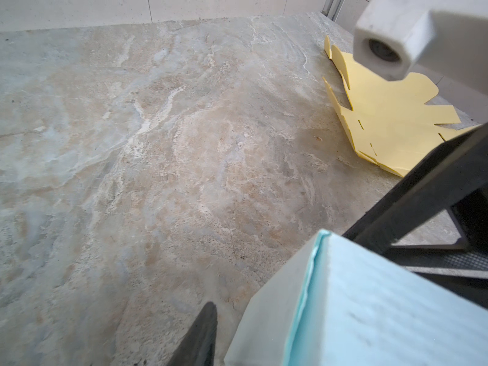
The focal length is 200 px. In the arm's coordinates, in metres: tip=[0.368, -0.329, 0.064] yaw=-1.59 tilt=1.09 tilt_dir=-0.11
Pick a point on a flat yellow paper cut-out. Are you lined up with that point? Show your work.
Flat yellow paper cut-out: pixel (387, 127)
Going straight down, the gripper lands at: (232, 325)
Gap right in the image ≈ 0.222 m
Gap up in the image ≈ 0.236 m
Image right, in the arm's axes = (cos(yaw), sin(yaw)) = (cos(-1.59), sin(-1.59)) = (-0.019, -1.000)
Image up, in the arm's axes = (-sin(yaw), cos(yaw)) = (1.000, -0.019)
Move = gap right × image right + gap up × image up = 0.222 × (-0.019, -1.000) + 0.236 × (1.000, -0.019) = (0.232, -0.226) m
New position = tip + move = (0.368, -0.329) + (0.232, -0.226) = (0.600, -0.555) m
Length of the move = √(0.232² + (-0.226)²) = 0.324 m
Lined up (within 0.02 m)? 0.324 ≥ 0.02, so no
